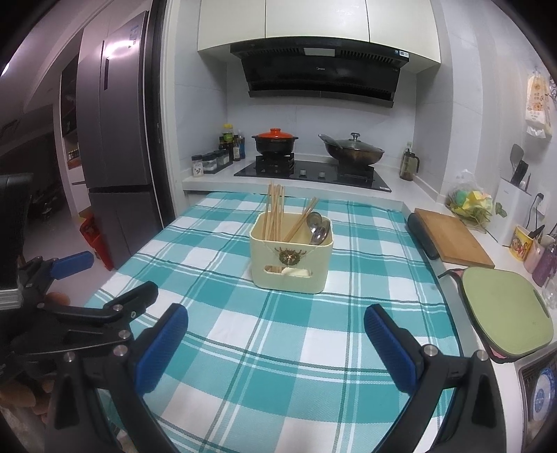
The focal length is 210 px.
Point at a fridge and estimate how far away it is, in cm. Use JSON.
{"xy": [126, 181], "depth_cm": 97.9}
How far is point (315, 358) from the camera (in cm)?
31.1
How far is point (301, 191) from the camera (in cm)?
85.3
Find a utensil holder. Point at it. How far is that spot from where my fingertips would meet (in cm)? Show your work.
Where the fingertips would meet: at (276, 300), depth ≈ 12.9 cm
Utensil holder: at (302, 263), depth ≈ 39.7 cm
Ahead = object depth - fingertip depth = 39.7 - 12.9 = 26.8 cm
Right of the fingertips ≈ 5.0 cm
Down from the fingertips ≈ 0.5 cm
Distance = √(ahead² + right² + down²) = √(26.8² + 5.0² + 0.5²) = 27.3 cm
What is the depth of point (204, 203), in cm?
84.4
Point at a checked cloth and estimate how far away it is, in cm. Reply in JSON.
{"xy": [267, 370], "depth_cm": 29.3}
